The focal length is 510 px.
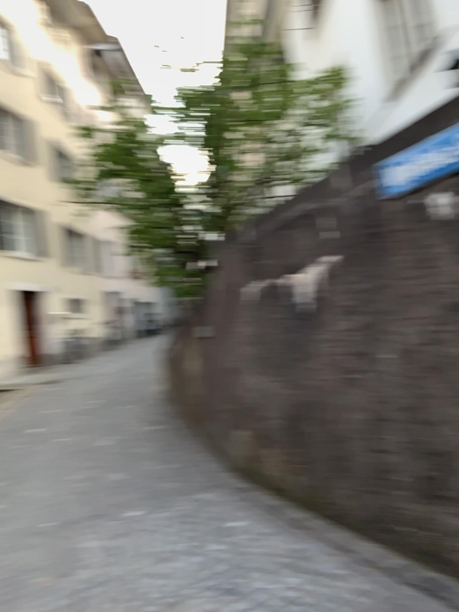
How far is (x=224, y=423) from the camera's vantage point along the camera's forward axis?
4.57 m

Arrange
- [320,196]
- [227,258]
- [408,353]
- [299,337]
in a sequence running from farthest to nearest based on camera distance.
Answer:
[227,258] > [299,337] > [320,196] > [408,353]

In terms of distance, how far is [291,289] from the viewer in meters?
3.63

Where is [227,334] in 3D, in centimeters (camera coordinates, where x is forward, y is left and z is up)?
(443, 3, -26)

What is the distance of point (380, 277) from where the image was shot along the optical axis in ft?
9.41

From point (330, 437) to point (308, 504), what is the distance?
0.55 m

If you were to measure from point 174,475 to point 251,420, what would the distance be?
1.04 meters

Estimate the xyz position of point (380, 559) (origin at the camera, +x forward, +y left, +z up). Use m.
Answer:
(2.74, -0.80, -1.36)

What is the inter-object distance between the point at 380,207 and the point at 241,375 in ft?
6.33

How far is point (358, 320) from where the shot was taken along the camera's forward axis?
9.92 ft

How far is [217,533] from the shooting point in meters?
3.39

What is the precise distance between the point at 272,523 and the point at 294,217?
2.08m

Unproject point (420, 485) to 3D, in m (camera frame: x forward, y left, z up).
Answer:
(2.60, -0.97, -0.92)

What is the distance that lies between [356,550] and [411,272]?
5.17ft

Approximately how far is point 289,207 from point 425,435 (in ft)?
5.90

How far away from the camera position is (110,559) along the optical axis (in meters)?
3.26

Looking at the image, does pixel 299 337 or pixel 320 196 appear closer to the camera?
pixel 320 196

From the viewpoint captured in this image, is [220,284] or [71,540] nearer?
[71,540]

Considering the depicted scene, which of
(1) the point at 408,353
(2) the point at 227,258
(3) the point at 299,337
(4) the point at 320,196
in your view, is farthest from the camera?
(2) the point at 227,258

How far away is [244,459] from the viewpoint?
423cm

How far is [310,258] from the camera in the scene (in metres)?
3.43

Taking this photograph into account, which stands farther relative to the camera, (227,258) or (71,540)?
(227,258)

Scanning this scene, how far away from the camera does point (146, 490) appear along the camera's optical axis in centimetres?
438
